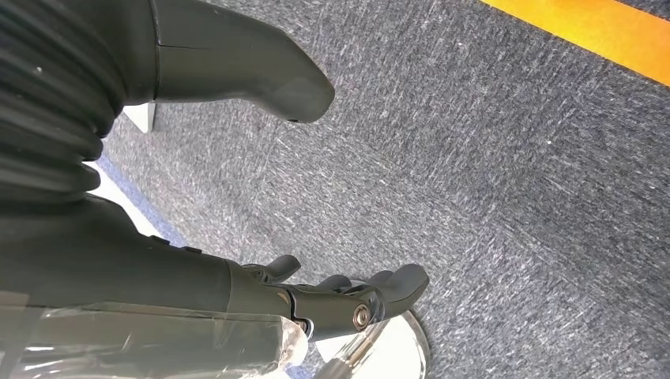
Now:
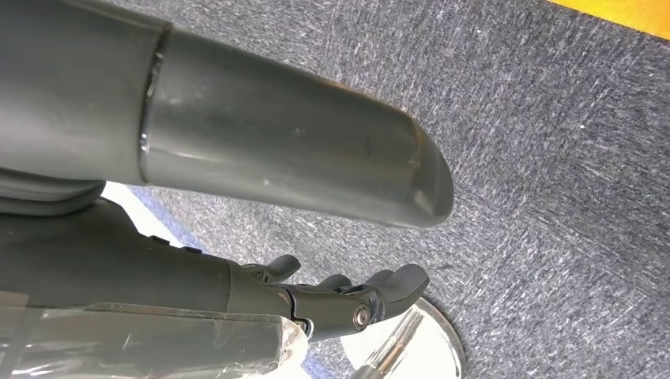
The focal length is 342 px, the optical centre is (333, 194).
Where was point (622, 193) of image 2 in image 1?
[581, 207]
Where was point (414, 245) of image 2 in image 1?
[388, 245]
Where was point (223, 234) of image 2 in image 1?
[201, 223]
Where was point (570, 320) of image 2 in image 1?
[527, 323]
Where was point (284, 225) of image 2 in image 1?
[263, 218]
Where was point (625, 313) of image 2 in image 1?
[576, 317]
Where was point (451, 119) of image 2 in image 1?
[429, 126]
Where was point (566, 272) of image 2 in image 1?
[527, 278]
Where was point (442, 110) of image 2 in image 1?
[422, 117]
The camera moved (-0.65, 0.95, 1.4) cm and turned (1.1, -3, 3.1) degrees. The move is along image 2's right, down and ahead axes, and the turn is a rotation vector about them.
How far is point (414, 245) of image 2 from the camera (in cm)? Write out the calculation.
In image 1: (388, 245)
Lens distortion: small
Without the rotation = (388, 245) rotated by (-1.1, 3, -3.1) degrees = (410, 249)
Parallax in x = 410 - 414 = -4 px, too small to triangulate
Estimated depth: about 68.9 cm
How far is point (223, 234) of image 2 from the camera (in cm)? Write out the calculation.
In image 1: (201, 223)
Lens distortion: small
Without the rotation = (201, 223) rotated by (-1.1, 3, -3.1) degrees = (223, 236)
Parallax in y = 236 - 234 = 2 px, too small to triangulate
Estimated depth: about 107.9 cm
